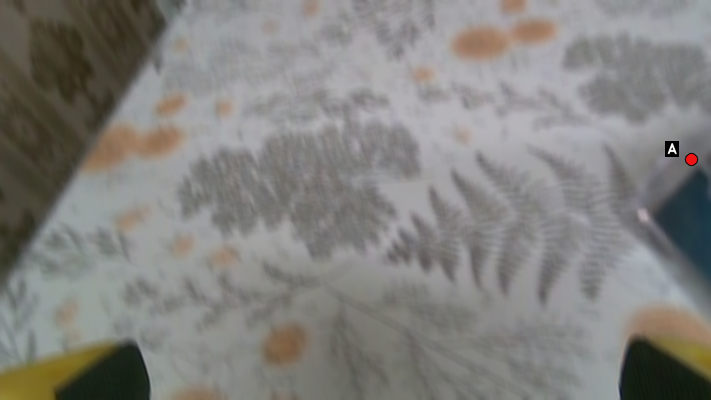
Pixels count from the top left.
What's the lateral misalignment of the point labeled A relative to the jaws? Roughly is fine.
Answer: 6 inches to the right, roughly.
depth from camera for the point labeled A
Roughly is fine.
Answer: Estimated at 9 inches.
